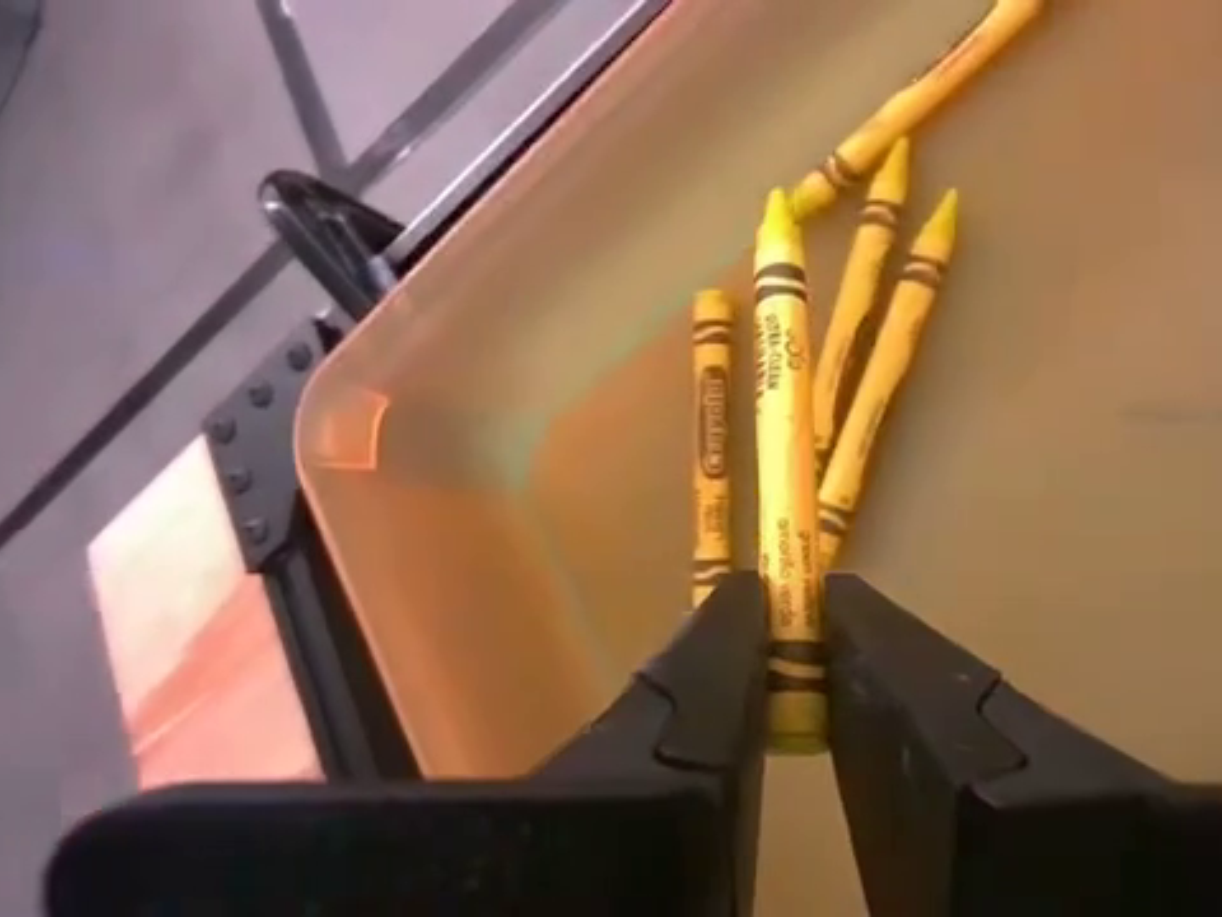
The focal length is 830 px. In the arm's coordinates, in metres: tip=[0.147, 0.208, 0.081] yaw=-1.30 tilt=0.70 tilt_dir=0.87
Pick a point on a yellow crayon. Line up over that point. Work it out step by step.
Yellow crayon: pixel (780, 459)
Spot straight below the gripper: (927, 621)
Offset right in the picture ≈ -0.001 m
Offset up in the picture ≈ 0.020 m
Picture right, in the arm's axes = (cos(yaw), sin(yaw)) = (cos(-1.30), sin(-1.30)) = (0.267, -0.964)
Picture up, in the arm's axes = (-sin(yaw), cos(yaw)) = (0.964, 0.267)
Move = offset right × picture right + offset up × picture up = -0.001 × (0.267, -0.964) + 0.020 × (0.964, 0.267) = (0.019, 0.006) m
Target = tip + move = (0.147, 0.208) + (0.019, 0.006) = (0.166, 0.214) m
Length of the move = √(0.019² + 0.006²) = 0.01992 m
Lined up before the move (within 0.02 m)? 0.01992 < 0.02, so yes
